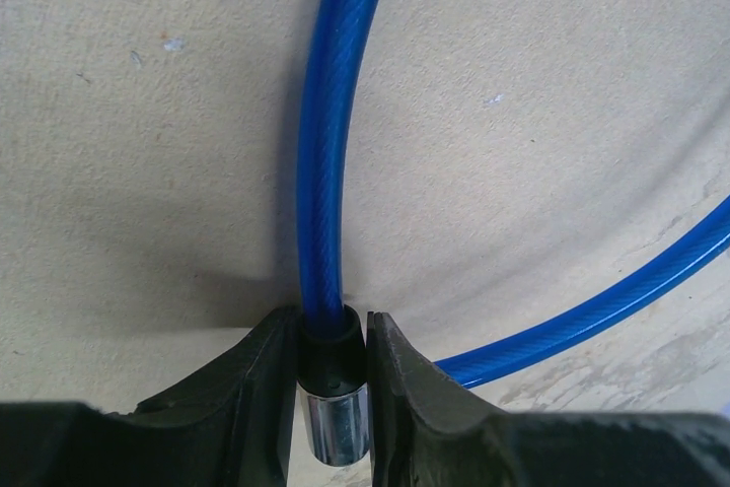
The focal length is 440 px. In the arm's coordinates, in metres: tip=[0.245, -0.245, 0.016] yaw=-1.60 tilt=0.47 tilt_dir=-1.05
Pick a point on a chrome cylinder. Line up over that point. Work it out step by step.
Chrome cylinder: at (336, 431)
Spot straight below the gripper: (333, 318)
Offset right in the picture ≈ -0.007 m
Offset up in the picture ≈ -0.030 m
Picture right, in the arm's axes = (cos(yaw), sin(yaw)) = (cos(-1.60), sin(-1.60)) = (-0.029, -1.000)
Picture up, in the arm's axes = (-sin(yaw), cos(yaw)) = (1.000, -0.029)
Move = offset right × picture right + offset up × picture up = -0.007 × (-0.029, -1.000) + (-0.030) × (1.000, -0.029) = (-0.030, 0.008) m
Target = tip + move = (0.245, -0.245) + (-0.030, 0.008) = (0.215, -0.237) m
Distance to move = √((-0.030)² + 0.008²) = 0.031 m
Lined up to begin with (within 0.02 m)? 0.031 ≥ 0.02, so no
